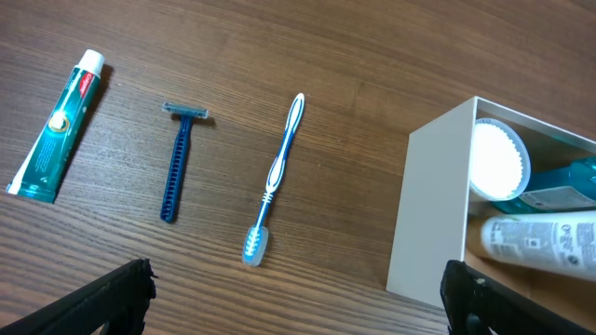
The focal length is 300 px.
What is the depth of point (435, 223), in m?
0.266
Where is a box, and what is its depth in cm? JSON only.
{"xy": [429, 238], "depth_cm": 26.7}
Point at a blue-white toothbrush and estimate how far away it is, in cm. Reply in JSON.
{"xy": [255, 243], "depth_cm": 27.4}
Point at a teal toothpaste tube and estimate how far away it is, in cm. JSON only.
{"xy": [35, 180], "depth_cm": 25.8}
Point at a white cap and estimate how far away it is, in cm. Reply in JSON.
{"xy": [91, 60], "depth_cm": 28.0}
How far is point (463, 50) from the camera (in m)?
0.418
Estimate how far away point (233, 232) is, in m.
0.293
